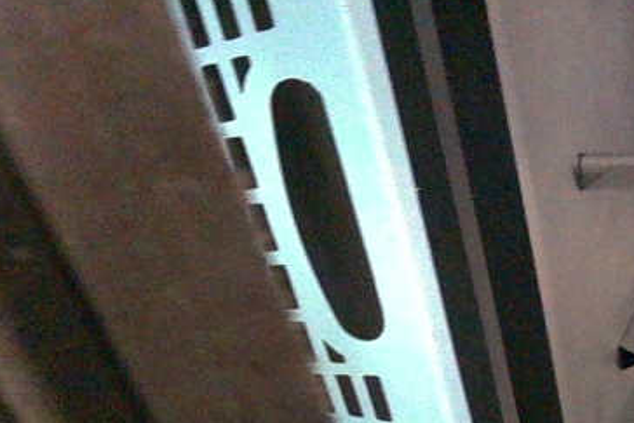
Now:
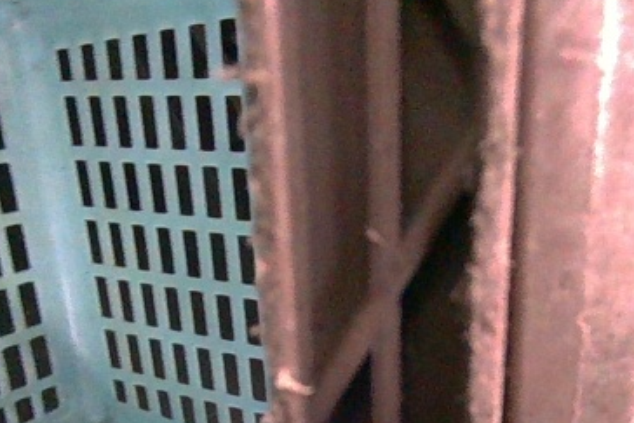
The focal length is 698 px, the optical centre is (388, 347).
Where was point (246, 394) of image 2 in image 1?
out of view
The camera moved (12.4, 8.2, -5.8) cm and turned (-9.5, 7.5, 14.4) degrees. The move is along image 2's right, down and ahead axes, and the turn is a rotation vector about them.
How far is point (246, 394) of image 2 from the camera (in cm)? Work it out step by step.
In image 1: out of view, so can't triangulate
Depth by eye: about 32.2 cm
